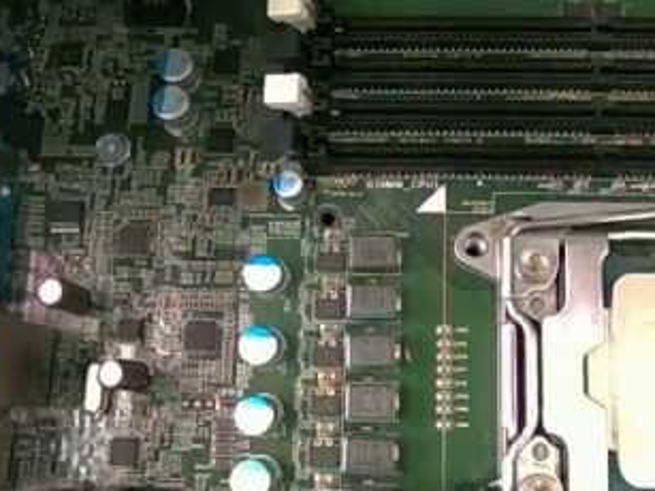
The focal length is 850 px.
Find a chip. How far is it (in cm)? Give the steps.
Pixel: (370, 402)
Endpoints: (344, 402), (397, 402)
Span in the image = 397 - 344 = 53 px
Actual span ≈ 1.1 cm
Depth = focal length * actual span / span in the image = 850 * 1.1 / 53 = 17.6 cm
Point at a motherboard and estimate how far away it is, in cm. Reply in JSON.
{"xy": [304, 229], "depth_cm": 18.6}
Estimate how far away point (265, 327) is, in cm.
17.3
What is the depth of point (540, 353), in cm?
17.4
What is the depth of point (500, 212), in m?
0.186
